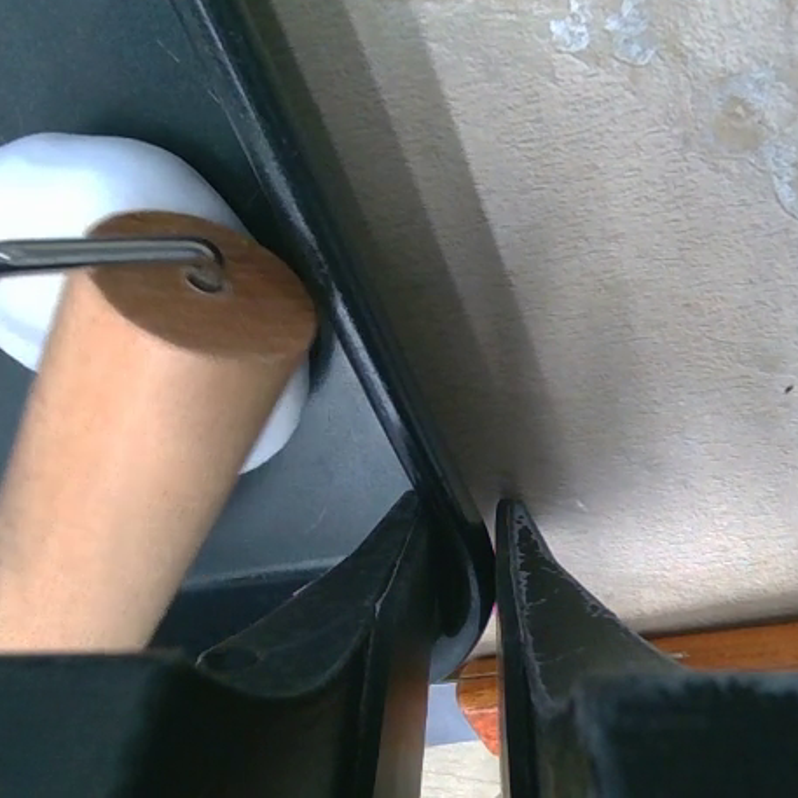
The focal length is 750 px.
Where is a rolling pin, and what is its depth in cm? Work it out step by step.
Position in the image: (173, 357)
Endpoints: (23, 417), (232, 487)
Span in pixels = sqrt((232 - 23)**2 + (487 - 417)**2) = 220 px
True span ~ 3.0 cm
Distance from the camera = focal length * true span / span in pixels = 750 * 3.0 / 220 = 10.2 cm
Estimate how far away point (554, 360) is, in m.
0.129
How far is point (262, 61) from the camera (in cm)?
10.8
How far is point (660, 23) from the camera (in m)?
0.099
